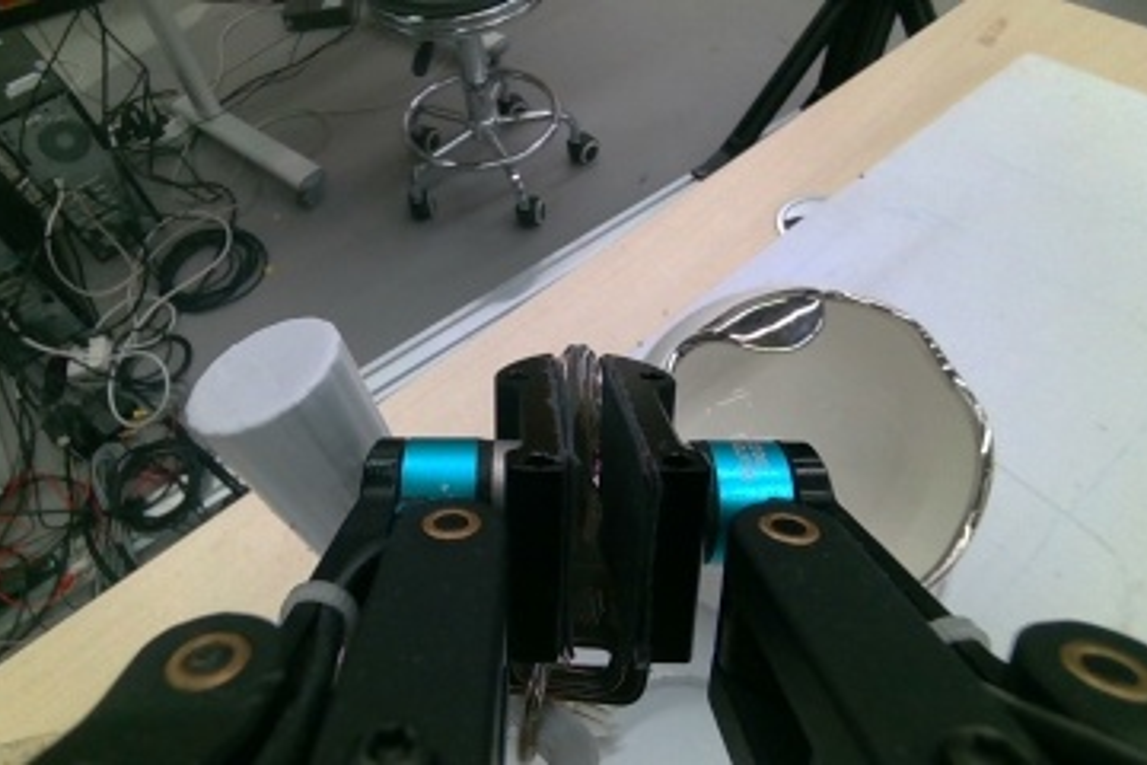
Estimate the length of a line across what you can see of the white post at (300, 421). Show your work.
Physical span ≈ 1.9 cm
Opposite edges: (245, 480), (356, 362)
Span in pixels = √((356 - 245)² + (480 - 362)²) = 162 px
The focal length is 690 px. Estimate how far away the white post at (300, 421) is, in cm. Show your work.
Distance = focal length · physical span / span in pixels = 690 · 1.9 / 162 = 8.1 cm
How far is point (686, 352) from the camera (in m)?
0.255
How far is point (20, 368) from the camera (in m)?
1.286
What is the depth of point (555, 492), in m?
0.083
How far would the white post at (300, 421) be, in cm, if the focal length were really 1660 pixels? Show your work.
Distance = focal length · physical span / span in pixels = 1660 · 1.9 / 162 = 19.5 cm
